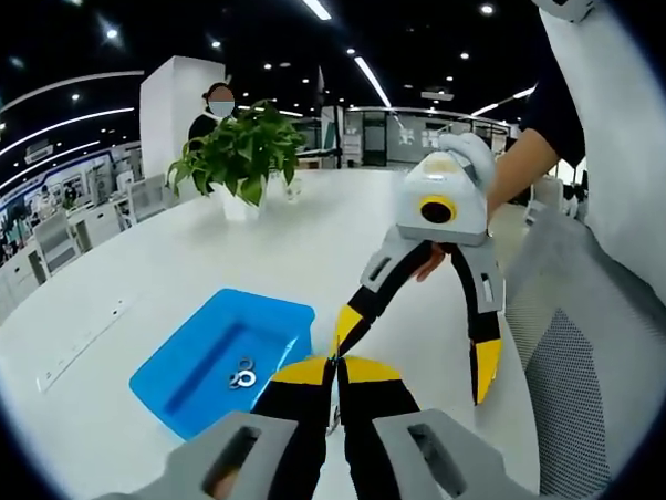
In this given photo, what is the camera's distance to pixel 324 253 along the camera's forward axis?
448 mm

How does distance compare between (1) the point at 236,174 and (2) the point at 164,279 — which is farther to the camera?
(1) the point at 236,174

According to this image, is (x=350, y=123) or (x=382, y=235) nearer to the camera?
(x=382, y=235)

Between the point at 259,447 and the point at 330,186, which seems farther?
the point at 330,186

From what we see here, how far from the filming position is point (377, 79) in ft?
13.211

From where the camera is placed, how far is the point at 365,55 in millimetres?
3059

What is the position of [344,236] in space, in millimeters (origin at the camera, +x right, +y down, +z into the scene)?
(26, -31, 525)

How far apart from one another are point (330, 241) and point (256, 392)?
35.6cm

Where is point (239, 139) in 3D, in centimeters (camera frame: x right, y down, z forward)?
(-22.5, -26.6, 48.8)

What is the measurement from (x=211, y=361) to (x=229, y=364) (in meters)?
0.023

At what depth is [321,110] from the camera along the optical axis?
1.811m

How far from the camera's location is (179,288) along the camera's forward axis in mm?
340

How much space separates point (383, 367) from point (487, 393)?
176mm

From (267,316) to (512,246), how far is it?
3060 millimetres

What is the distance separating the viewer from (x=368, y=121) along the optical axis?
5078 millimetres

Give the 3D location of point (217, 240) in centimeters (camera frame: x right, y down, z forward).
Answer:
(-28.3, -2.4, 52.4)

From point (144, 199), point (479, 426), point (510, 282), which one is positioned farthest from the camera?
point (144, 199)

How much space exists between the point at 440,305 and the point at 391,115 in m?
5.899

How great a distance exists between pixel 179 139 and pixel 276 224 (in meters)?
2.882

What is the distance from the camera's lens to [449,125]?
4.732 m

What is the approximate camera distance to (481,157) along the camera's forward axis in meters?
0.135

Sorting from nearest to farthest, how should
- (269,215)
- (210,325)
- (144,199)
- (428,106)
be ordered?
(210,325), (269,215), (144,199), (428,106)

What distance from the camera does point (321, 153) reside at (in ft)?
6.141
